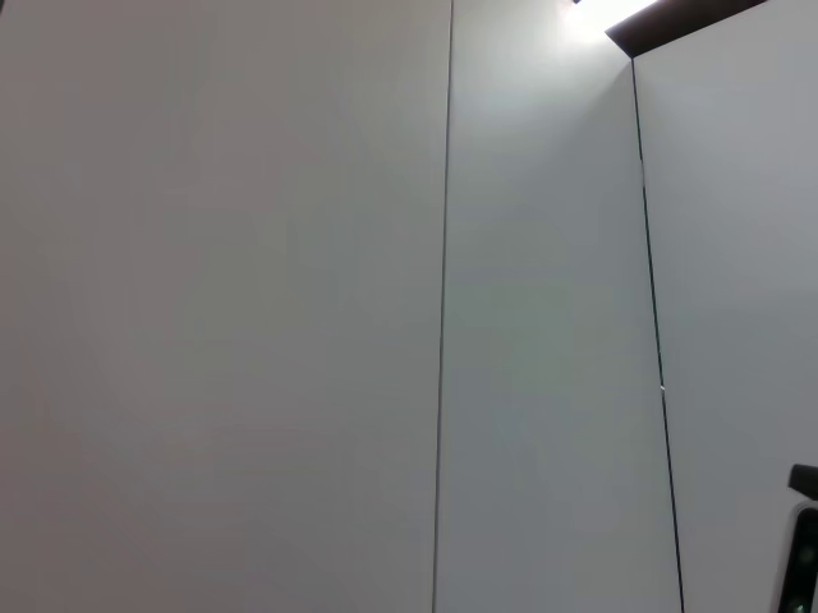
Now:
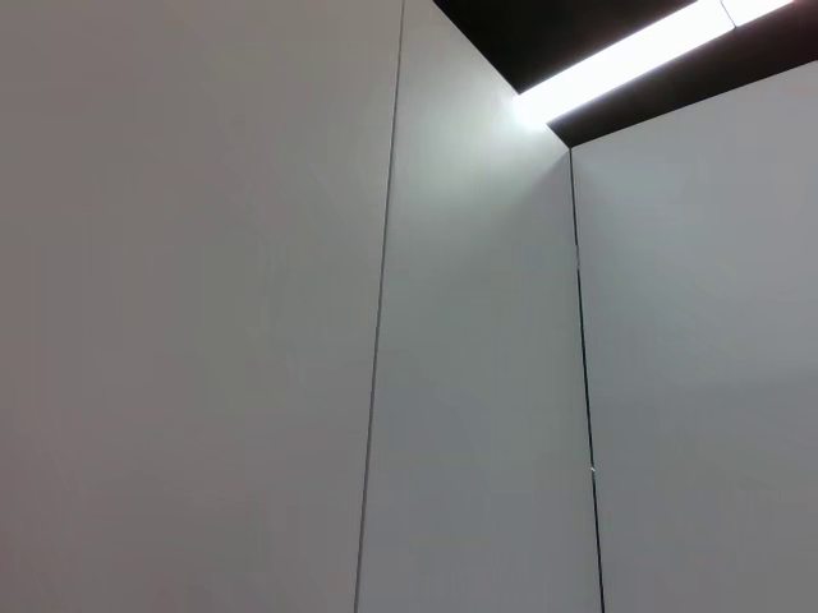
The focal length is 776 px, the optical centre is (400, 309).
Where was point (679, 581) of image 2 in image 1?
[752, 491]
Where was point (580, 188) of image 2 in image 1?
[644, 100]
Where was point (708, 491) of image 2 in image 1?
[782, 402]
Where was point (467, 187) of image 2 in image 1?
[526, 106]
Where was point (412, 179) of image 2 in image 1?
[470, 102]
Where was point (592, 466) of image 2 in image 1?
[662, 385]
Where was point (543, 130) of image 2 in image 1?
[603, 40]
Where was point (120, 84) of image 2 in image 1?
[182, 27]
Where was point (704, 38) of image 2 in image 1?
out of view
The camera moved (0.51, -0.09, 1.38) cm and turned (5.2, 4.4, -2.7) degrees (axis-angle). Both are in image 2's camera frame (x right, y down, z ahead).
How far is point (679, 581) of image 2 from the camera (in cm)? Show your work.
In image 1: (752, 491)
Lens distortion: small
Corrected for the turn = (752, 491) rotated by (-5.2, -4.4, 2.7) degrees = (680, 575)
Shift in y = 575 - 581 = -6 px, too small to triangulate
Estimated depth ≈ 88.7 cm
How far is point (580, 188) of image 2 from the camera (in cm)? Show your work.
In image 1: (644, 100)
Lens distortion: small
Corrected for the turn = (644, 100) rotated by (-5.2, -4.4, 2.7) degrees = (583, 187)
Shift in x = 583 - 580 = 3 px, too small to triangulate
Estimated depth ≈ 117.3 cm
